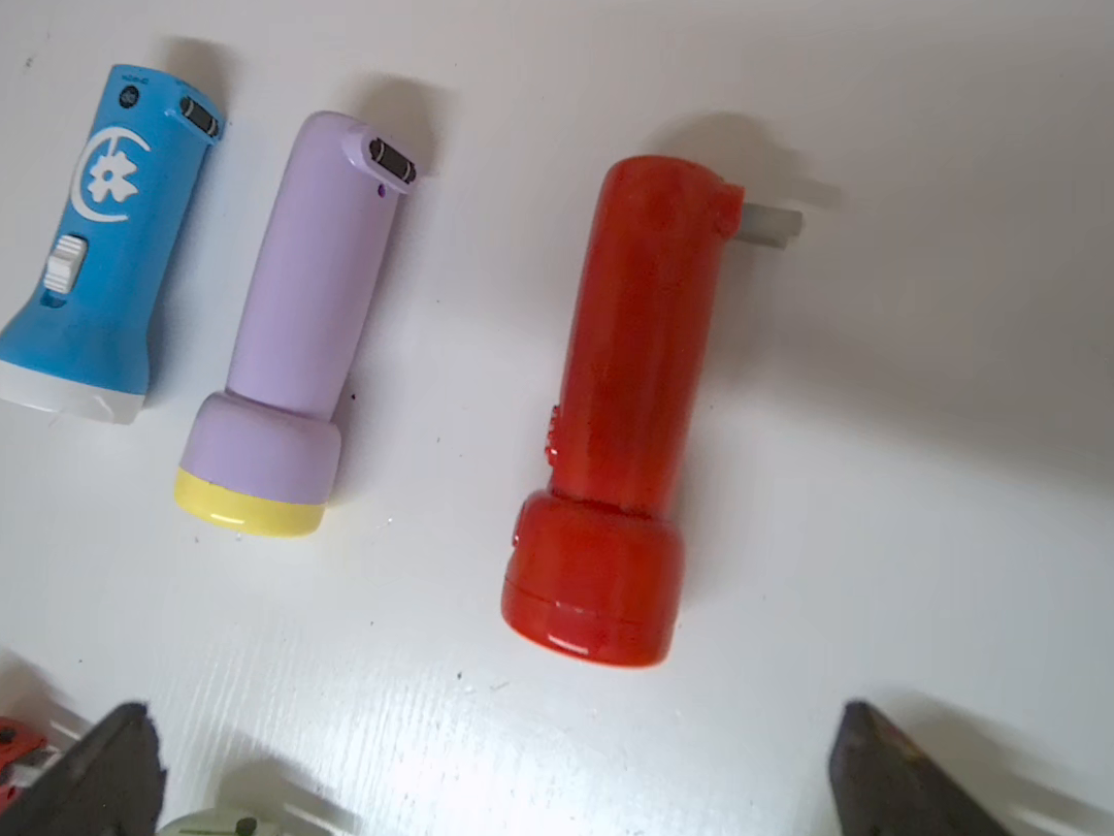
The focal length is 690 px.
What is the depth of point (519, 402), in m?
0.220
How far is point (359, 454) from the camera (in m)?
0.235
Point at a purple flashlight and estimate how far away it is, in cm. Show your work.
Pixel: (261, 458)
Edges: (236, 529), (378, 132)
Apparent span = sqrt((378 - 236)^2 + (529 - 132)^2) = 422 px
Actual span ≈ 12.0 cm
Distance = focal length * actual span / apparent span = 690 * 12.0 / 422 = 19.6 cm
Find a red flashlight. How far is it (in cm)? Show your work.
Pixel: (597, 548)
Edges: (563, 651), (711, 172)
Apparent span = sqrt((711 - 563)^2 + (651 - 172)^2) = 501 px
Actual span ≈ 12.2 cm
Distance = focal length * actual span / apparent span = 690 * 12.2 / 501 = 16.8 cm
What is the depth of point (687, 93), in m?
0.215
